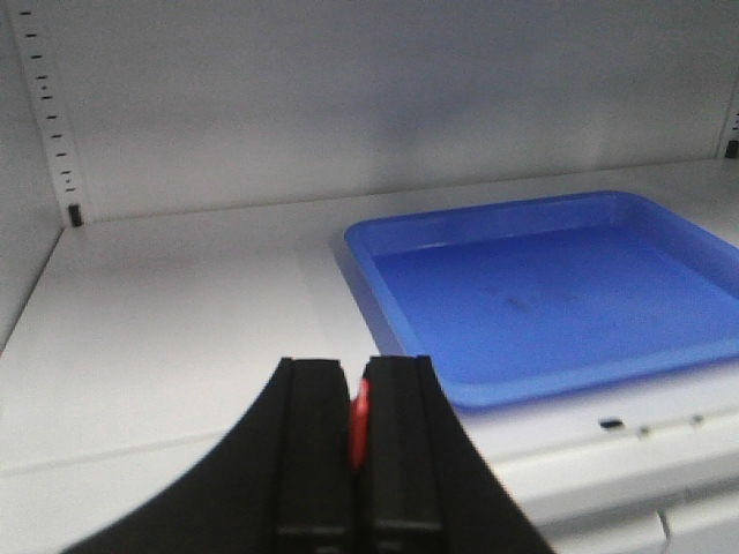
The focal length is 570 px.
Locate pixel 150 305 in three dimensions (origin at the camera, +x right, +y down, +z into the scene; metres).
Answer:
(-0.174, 0.045, 0.483)

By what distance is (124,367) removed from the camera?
16.24 inches

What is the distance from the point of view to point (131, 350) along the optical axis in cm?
42.9

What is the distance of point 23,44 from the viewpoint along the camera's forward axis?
54.3 cm

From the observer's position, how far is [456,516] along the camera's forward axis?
0.071m

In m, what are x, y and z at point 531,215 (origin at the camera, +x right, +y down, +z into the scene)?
(0.180, -0.038, 0.583)

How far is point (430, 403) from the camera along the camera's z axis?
0.323ft

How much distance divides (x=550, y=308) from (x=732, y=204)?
349 mm

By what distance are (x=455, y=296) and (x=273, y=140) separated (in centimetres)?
29.1

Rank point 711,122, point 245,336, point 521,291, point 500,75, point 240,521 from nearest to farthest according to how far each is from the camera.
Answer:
point 240,521, point 245,336, point 521,291, point 500,75, point 711,122

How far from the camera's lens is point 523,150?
725mm

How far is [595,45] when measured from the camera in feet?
2.245

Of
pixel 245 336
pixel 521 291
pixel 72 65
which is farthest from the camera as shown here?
pixel 72 65

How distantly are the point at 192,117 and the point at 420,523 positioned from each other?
59.8 cm

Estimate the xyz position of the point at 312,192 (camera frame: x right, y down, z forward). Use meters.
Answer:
(-0.053, -0.073, 0.681)

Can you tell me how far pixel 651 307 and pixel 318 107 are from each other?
39.2 centimetres

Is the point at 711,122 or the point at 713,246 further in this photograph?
the point at 711,122

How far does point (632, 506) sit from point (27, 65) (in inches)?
24.70

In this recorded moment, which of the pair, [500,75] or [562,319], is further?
[500,75]

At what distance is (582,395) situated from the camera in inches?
14.96

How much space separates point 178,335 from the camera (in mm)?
445

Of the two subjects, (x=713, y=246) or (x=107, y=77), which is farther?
(x=107, y=77)

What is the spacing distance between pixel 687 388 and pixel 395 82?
0.426 m
